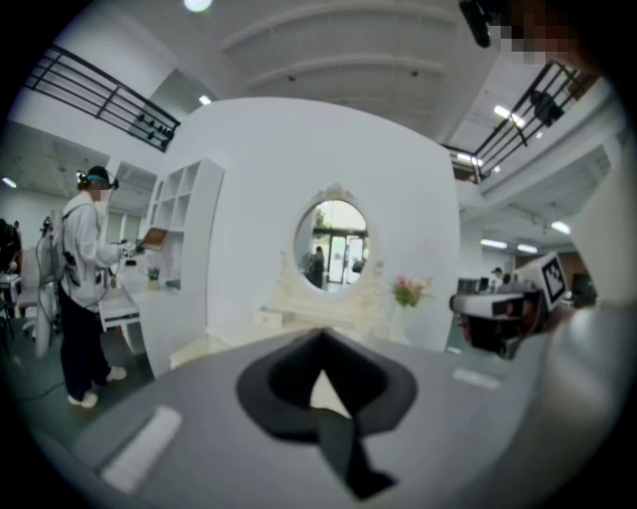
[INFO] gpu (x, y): no gpu in this image
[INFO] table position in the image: (319,308)
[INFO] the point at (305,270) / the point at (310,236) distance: 22.5 cm
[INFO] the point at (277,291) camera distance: 92.7 cm
